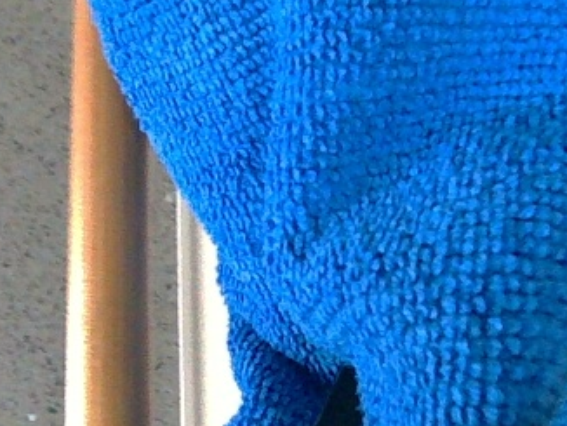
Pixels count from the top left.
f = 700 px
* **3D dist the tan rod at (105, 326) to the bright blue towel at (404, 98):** 6.5 cm.
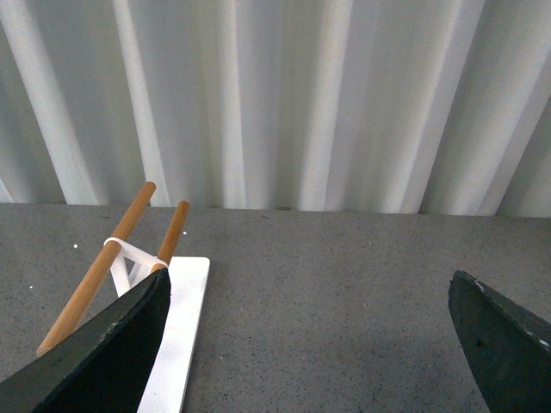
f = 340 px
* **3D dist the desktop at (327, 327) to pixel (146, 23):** 47.5 cm.
